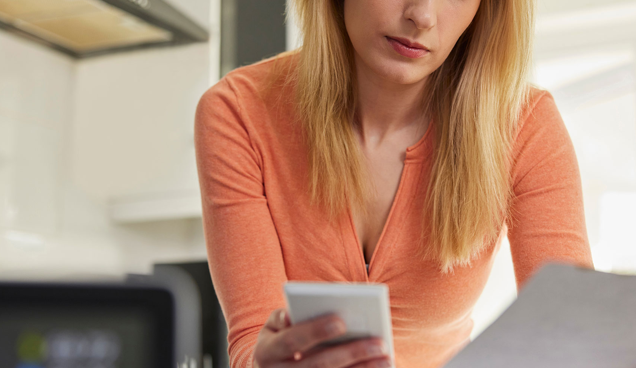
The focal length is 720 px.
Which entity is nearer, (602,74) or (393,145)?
(393,145)

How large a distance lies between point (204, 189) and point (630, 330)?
643 millimetres

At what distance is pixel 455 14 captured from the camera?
1034 millimetres

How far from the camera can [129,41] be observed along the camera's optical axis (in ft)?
9.16

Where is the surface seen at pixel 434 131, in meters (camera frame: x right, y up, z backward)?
(0.19, 0.09, -1.16)

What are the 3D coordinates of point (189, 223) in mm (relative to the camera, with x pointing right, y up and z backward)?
(-587, -181, -3316)

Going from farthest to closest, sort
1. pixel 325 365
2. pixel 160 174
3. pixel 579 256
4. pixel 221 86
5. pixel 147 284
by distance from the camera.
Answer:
pixel 160 174
pixel 221 86
pixel 579 256
pixel 325 365
pixel 147 284

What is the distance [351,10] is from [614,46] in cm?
254

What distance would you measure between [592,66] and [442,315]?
2.52m

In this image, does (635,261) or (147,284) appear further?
(635,261)

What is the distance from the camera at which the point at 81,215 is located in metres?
2.89

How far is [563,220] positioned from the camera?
37.3 inches

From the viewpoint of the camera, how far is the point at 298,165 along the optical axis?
111cm

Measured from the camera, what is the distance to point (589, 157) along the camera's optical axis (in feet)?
10.3

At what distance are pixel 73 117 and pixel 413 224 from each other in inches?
87.1

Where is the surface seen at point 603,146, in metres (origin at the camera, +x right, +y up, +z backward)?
(1.26, 0.17, -3.13)

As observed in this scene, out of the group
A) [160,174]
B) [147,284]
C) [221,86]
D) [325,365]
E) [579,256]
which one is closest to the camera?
[147,284]

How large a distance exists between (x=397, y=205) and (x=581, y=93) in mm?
2442

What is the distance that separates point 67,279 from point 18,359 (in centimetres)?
3

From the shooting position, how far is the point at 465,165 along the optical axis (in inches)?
42.5

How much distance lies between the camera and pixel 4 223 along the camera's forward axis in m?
2.57

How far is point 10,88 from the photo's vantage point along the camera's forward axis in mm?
2639

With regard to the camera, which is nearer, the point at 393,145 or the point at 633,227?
the point at 393,145
